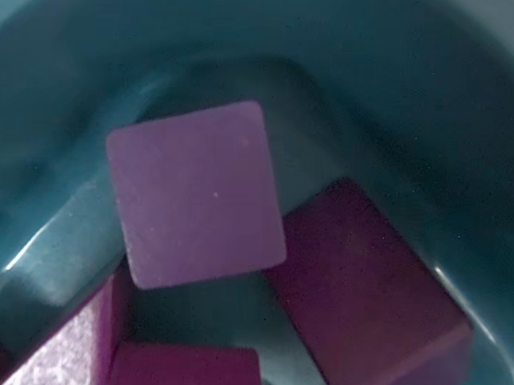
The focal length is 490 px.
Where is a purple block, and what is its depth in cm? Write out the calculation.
Pixel: (191, 166)
Endpoints: (181, 116), (212, 278)
Apparent size = √((212 − 181)² + (278 − 116)²) = 165 px
Real size ≈ 2.9 cm
Distance = focal length × real size / apparent size = 490 × 2.9 / 165 = 8.6 cm
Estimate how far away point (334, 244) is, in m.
0.107
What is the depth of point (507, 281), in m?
0.110
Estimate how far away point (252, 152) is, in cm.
9.0
